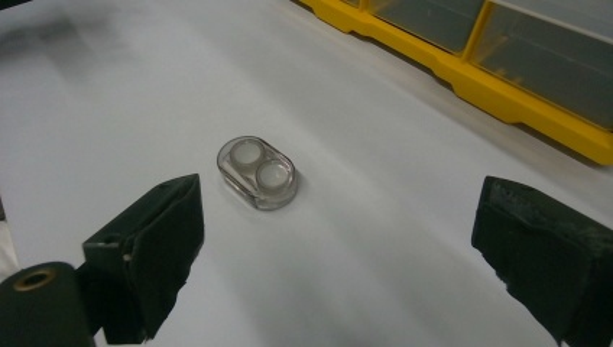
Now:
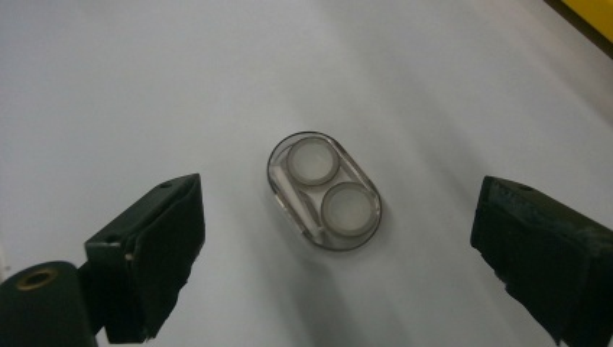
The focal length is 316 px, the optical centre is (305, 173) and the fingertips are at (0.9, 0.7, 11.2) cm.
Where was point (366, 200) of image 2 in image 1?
[282, 166]
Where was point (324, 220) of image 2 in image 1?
[259, 184]
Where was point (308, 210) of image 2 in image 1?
[247, 180]
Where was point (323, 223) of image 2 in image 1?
[258, 186]
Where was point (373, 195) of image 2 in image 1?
[287, 163]
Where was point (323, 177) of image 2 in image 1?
[255, 160]
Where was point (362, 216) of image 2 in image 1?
[281, 176]
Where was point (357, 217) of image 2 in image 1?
[279, 177]
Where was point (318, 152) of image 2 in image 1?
[250, 147]
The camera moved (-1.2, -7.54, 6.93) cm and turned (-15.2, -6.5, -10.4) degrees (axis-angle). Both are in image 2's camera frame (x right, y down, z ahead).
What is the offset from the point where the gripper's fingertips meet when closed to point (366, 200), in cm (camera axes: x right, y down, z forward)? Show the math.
Match in image 1: (282, 166)
Lens distortion: small
Corrected for the turn = (282, 166) rotated by (15.2, 6.5, 10.4) degrees = (327, 79)
Shift in y = 79 - 200 = -121 px
Pixels from centre = 79 - 173 = -94 px
Depth = (focal length * move down - pixels from centre * move ahead) / shift = (316 * (-7.54) - (-94) * 6.93) / (-121) = (-2382.64 - (-651.42)) / (-121) = -1731.22 / (-121) = 14.3 cm
Right of the camera = (x - centre x) * depth / focal length = (366 - 305) * 14.3 / 316 = 2.8 cm
Down from the camera = (y - centre y) * depth / focal length = (200 - 173) * 14.3 / 316 = 1.2 cm
Offset = (right, down, depth) - fingertips = (2.8, 1.2, 14.3) - (0.9, 0.7, 11.2) = (1.9, 0.5, 3.1) cm
Between the fingers? no
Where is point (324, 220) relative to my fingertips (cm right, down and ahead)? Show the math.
Match in image 1: (259, 184)
Lens distortion: small
Corrected for the turn = (259, 184) rotated by (15.2, 6.5, 10.4) degrees = (301, 94)
Shift in y = 94 - 220 = -126 px
Pixels from centre = 94 - 173 = -79 px
Depth = (focal length * move down - pixels from centre * move ahead) / shift = (316 * (-7.54) - (-79) * 6.93) / (-126) = (-2382.64 - (-547.47)) / (-126) = -1835.17 / (-126) = 14.6 cm
Right of the camera = (x - centre x) * depth / focal length = (324 - 305) * 14.6 / 316 = 0.9 cm
Down from the camera = (y - centre y) * depth / focal length = (220 - 173) * 14.6 / 316 = 2.2 cm
Offset = (right, down, depth) - fingertips = (0.9, 2.2, 14.6) - (0.9, 0.7, 11.2) = (0.0, 1.5, 3.4) cm
Between the fingers? no
